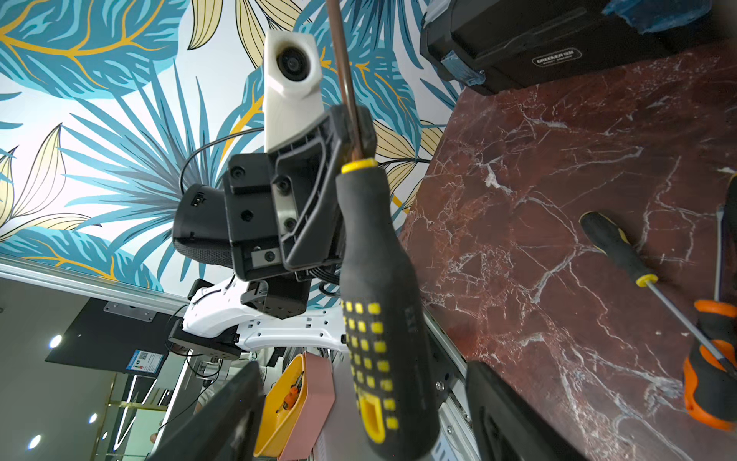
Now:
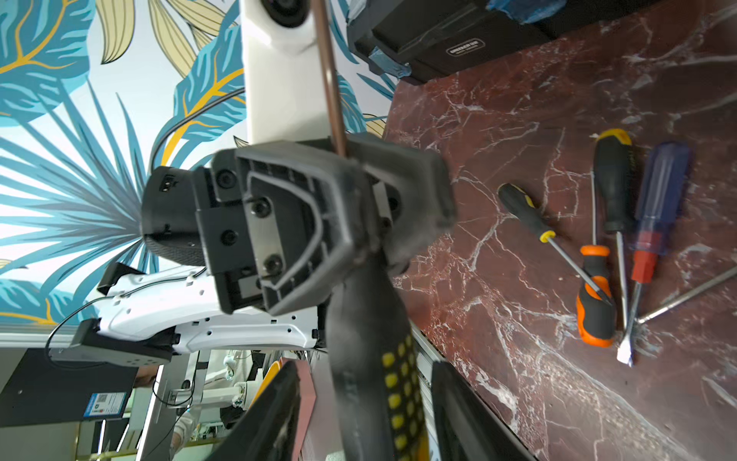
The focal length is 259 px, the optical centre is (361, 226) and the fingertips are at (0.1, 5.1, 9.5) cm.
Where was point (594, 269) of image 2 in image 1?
[714, 330]
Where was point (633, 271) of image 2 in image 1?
out of view
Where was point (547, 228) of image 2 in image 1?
[648, 271]
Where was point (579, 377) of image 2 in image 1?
[675, 456]
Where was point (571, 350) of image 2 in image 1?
[667, 421]
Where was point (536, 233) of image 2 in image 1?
[632, 274]
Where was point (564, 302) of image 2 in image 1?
[660, 362]
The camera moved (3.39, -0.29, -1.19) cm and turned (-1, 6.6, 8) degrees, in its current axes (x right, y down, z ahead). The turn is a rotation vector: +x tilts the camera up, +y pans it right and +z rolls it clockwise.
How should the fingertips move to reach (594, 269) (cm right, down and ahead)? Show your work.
Same point in image 1: (714, 330)
Lens distortion: small
Corrected for the turn = (714, 330) rotated by (1, -6.6, -8) degrees = (647, 270)
Disparity in x = 647 − 594 = 53 px
Pixels from centre = 647 − 361 = 286 px
Depth = (focal length × move right − pixels from centre × move ahead) ÷ disparity = (259 × 3.39 − 286 × (-1.19)) ÷ 53 = (878.01 − (-340.34)) ÷ 53 = 1218.35 ÷ 53 = 23.0 cm
Right of the camera ≈ 20.7 cm
Down from the camera ≈ 3.5 cm
From the fingertips = (right, down, depth) − fingertips = (20.7, 3.5, 23.0) − (0.1, 5.1, 9.5) = (20.6, -1.6, 13.5) cm
Is that point where the fingertips would close? no
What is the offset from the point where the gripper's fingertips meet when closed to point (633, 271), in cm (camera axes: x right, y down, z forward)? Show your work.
Same point in image 1: out of view, so can't triangulate
Depth ≈ 20.7 cm
Right of the camera ≈ 21.8 cm
Down from the camera ≈ 3.3 cm
From the fingertips = (right, down, depth) − fingertips = (21.8, 3.3, 20.7) − (0.1, 5.1, 9.5) = (21.7, -1.8, 11.2) cm
Is that point where the fingertips would close? no
